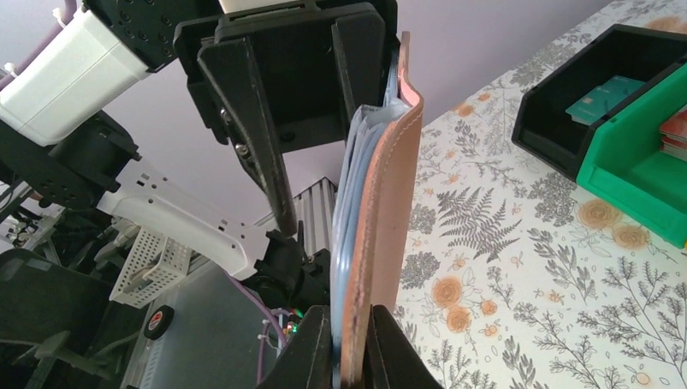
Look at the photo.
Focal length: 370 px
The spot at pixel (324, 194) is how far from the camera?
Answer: ~777 millimeters
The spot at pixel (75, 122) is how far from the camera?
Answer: ~327 millimeters
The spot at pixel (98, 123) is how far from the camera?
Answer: ~397 millimeters
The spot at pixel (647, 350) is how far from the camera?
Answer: ~312 millimeters
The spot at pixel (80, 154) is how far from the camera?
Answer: ~373 millimeters
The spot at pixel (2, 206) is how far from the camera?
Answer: ~729 millimeters
